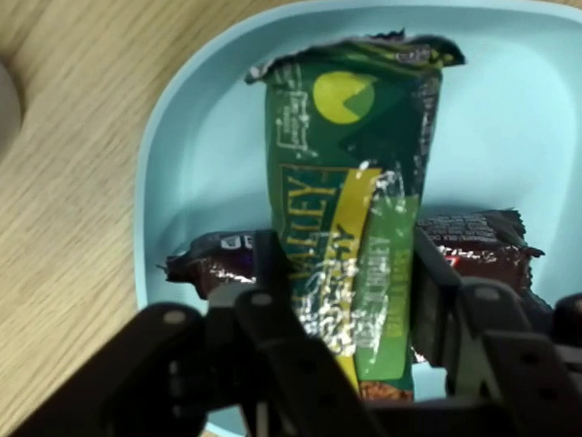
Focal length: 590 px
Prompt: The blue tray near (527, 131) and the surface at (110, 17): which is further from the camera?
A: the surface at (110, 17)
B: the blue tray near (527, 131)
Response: B: the blue tray near (527, 131)

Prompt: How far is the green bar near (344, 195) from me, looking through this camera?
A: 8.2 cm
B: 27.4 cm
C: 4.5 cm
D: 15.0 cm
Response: D: 15.0 cm

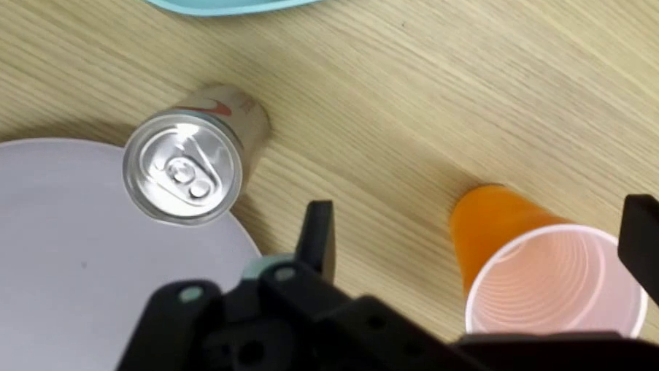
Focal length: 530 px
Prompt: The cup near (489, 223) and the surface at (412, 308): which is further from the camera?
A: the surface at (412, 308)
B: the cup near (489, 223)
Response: A: the surface at (412, 308)

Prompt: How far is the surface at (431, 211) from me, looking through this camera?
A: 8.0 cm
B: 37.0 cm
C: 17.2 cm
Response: B: 37.0 cm

